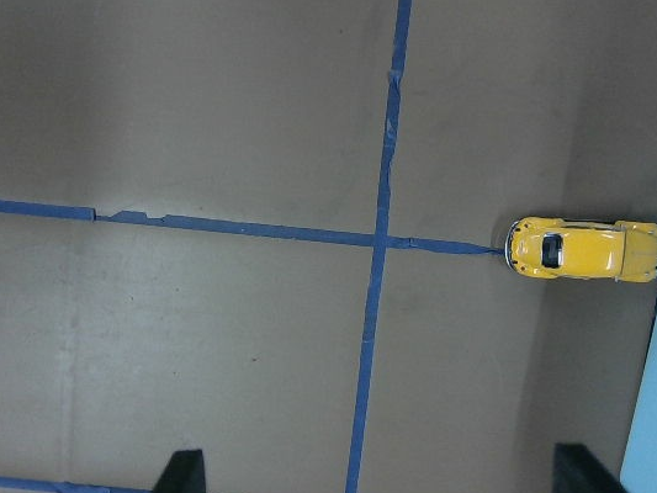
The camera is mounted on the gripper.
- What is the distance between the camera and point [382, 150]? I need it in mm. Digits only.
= 459
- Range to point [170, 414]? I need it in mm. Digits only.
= 486
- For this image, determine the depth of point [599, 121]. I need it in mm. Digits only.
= 456
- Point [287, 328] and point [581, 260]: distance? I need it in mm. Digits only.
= 236
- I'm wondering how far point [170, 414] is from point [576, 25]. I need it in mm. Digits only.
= 456
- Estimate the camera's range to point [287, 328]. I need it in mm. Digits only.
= 477
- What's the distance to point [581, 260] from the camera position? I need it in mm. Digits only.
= 432
